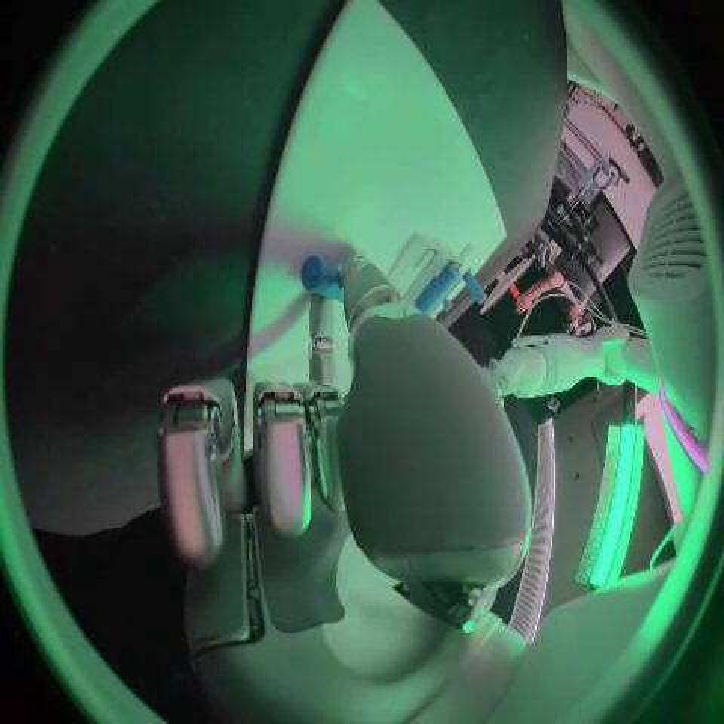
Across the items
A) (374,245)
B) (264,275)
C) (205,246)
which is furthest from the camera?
(374,245)

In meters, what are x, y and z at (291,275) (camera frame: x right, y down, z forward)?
(-0.035, -0.036, 0.100)

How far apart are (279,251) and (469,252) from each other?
250mm

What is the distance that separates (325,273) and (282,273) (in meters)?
0.02

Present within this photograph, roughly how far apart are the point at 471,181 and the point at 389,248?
0.272ft

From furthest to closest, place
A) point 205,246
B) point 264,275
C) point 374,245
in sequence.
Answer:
point 374,245 > point 264,275 > point 205,246

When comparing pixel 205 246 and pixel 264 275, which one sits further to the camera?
pixel 264 275

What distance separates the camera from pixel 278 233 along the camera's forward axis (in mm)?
77

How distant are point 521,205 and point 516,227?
3.47 inches

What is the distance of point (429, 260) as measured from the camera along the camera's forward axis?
152 mm

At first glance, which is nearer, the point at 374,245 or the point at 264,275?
the point at 264,275

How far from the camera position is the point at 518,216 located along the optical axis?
25.1 centimetres

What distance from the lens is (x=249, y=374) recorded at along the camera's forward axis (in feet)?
0.47

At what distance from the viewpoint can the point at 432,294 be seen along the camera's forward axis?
18.3cm

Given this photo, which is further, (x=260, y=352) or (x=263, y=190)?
(x=260, y=352)

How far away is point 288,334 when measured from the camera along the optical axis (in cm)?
13.8

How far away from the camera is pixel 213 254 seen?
66 millimetres

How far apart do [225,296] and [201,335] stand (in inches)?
0.97

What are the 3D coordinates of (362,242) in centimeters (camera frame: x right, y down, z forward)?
(0.3, -5.7, 11.4)

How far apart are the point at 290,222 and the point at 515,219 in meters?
0.38

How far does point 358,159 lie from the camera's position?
0.07 m

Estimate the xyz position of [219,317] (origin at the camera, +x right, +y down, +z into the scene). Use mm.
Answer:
(-72, -18, 91)

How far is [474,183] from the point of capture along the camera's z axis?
0.406ft
